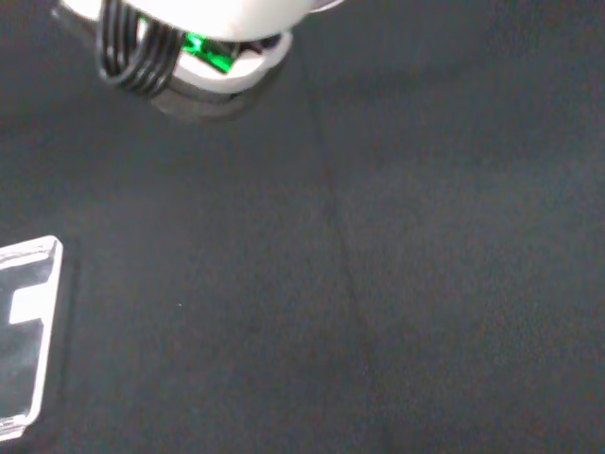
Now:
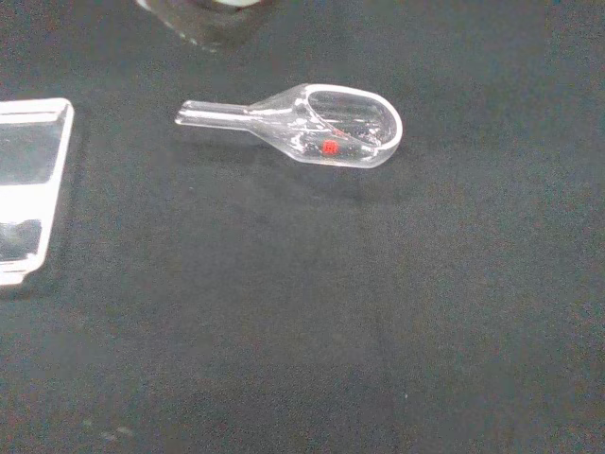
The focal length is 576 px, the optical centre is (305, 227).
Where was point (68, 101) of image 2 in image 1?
[56, 237]
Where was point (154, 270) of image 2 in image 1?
[149, 403]
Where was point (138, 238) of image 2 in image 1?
[131, 370]
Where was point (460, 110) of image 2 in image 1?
[446, 170]
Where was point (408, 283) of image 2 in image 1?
[414, 376]
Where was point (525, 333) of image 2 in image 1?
[551, 416]
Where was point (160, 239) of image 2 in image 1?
[152, 368]
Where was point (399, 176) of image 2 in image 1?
[390, 254]
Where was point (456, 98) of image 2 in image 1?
[439, 159]
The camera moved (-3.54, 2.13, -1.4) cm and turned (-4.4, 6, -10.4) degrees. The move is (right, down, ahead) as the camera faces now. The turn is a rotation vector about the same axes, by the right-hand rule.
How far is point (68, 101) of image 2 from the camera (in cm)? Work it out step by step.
Match in image 1: (56, 237)
Lens distortion: small
Without the rotation = (56, 237) rotated by (4.4, -6, 10.4) degrees = (-14, 139)
Disparity in x = -14 − 68 = -82 px
Pixels from centre = -14 − 305 = -319 px
Depth = (focal length × move right − pixels from centre × move ahead) / disparity = (576 × (-3.54) − (-319) × (-1.4)) / (-82) = (-2039.04 − 446.6) / (-82) = -2485.64 / (-82) = 30.3 cm
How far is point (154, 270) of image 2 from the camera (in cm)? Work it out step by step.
Match in image 1: (149, 403)
Lens distortion: small
Without the rotation = (149, 403) rotated by (4.4, -6, 10.4) degrees = (60, 325)
Disparity in x = 60 − 154 = -94 px
Pixels from centre = 60 − 305 = -245 px
Depth = (focal length × move right − pixels from centre × move ahead) / disparity = (576 × (-3.54) − (-245) × (-1.4)) / (-94) = (-2039.04 − 343) / (-94) = -2382.04 / (-94) = 25.3 cm
